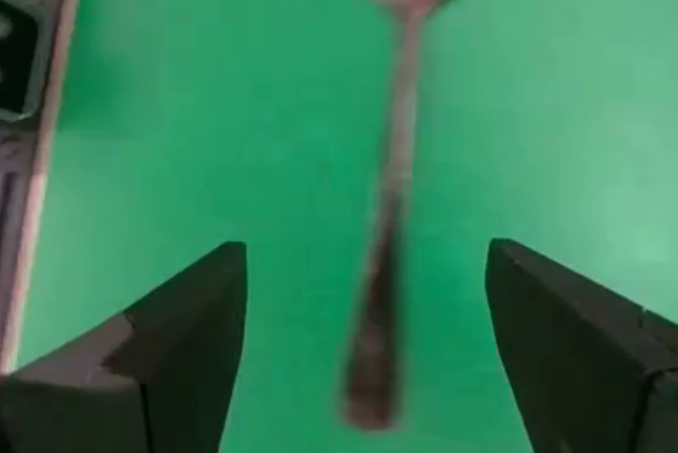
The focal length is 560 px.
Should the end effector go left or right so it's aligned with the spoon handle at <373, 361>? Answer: right
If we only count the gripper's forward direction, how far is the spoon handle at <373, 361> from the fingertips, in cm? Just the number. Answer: 5.0
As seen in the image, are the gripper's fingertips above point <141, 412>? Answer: yes
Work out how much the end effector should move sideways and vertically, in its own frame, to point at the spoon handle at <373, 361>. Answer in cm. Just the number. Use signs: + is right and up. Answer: (1.0, -6.4)
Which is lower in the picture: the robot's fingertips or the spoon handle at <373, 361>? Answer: the spoon handle at <373, 361>
